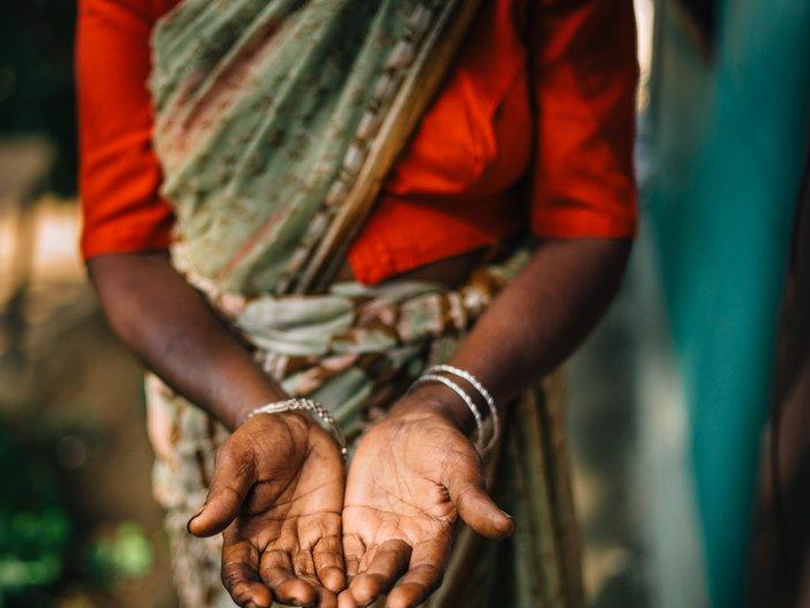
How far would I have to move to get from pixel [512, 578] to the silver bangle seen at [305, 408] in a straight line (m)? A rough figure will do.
0.3
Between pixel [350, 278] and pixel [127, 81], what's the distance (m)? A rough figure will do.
0.2
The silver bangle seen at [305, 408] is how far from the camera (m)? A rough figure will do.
1.2
